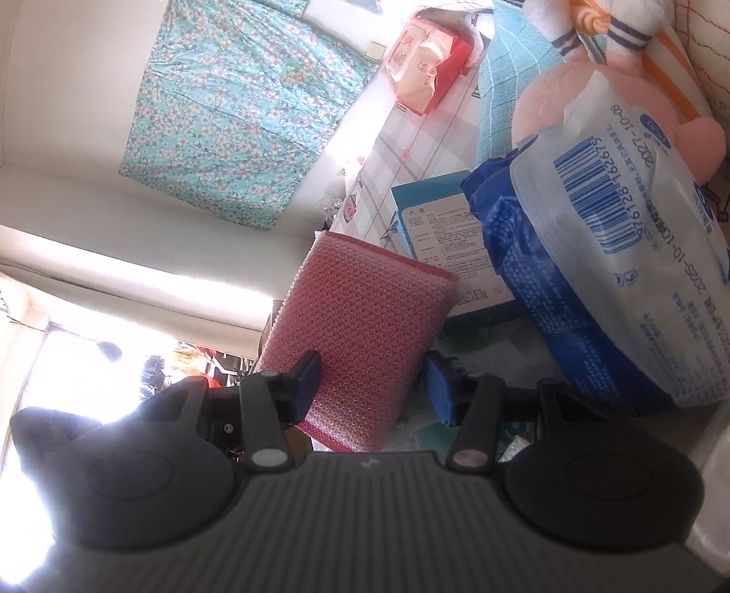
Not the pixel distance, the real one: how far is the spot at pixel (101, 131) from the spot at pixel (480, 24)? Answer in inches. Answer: 86.7 inches
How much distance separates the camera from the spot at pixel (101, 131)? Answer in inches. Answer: 57.2 inches
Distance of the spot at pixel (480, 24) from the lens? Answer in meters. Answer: 0.267 meters
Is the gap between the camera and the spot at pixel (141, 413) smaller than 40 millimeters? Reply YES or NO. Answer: NO
